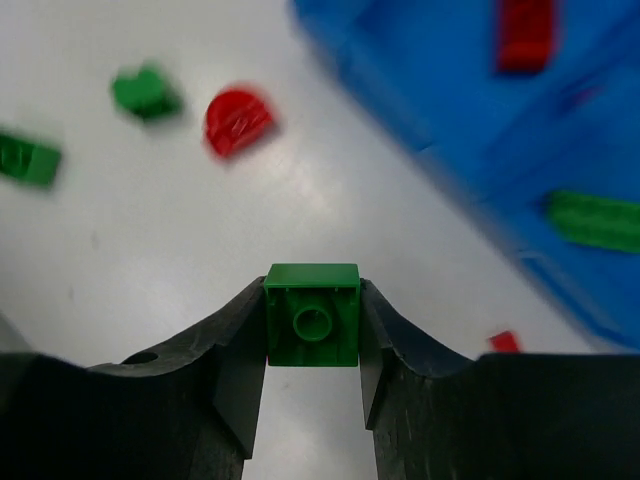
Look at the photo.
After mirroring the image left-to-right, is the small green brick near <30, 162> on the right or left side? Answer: Right.
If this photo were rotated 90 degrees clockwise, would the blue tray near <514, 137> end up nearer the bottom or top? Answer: Bottom.
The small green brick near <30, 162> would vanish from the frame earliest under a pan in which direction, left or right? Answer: Right.
